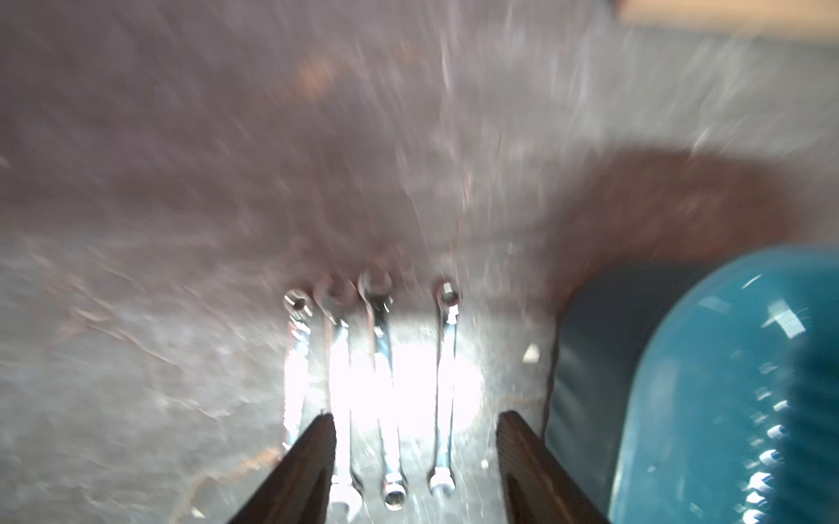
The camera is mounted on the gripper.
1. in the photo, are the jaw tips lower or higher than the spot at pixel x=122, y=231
Lower
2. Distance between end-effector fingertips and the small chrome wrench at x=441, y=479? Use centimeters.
Approximately 9.6 centimetres
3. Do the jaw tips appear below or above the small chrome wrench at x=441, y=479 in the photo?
Above
